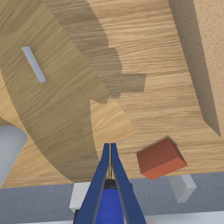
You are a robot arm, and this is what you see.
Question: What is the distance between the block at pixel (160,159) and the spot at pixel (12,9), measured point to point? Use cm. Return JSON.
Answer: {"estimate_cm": 28.1}

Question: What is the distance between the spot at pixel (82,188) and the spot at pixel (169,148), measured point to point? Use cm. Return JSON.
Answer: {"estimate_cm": 203.5}

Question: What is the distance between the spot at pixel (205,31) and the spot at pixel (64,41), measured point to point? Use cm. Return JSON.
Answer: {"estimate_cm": 13.4}

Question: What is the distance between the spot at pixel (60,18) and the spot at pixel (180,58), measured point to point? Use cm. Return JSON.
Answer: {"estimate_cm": 14.4}

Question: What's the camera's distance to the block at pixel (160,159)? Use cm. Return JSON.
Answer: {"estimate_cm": 21.5}

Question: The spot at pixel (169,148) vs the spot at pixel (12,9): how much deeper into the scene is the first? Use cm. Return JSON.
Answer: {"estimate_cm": 10.1}

